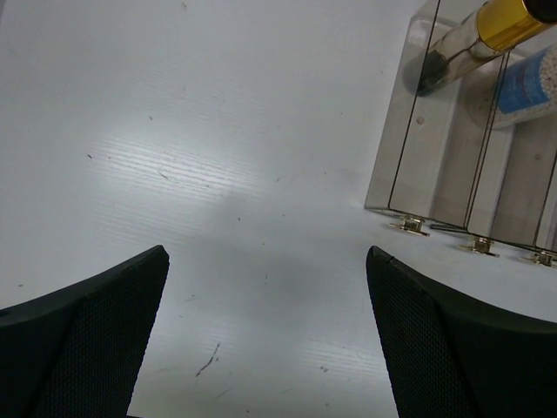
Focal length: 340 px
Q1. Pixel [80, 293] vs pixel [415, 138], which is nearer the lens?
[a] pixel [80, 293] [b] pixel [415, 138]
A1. a

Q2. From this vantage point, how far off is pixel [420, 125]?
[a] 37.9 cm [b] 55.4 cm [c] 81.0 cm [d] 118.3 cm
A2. a

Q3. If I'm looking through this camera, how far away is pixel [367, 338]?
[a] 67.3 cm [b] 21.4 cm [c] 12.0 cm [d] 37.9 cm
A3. d

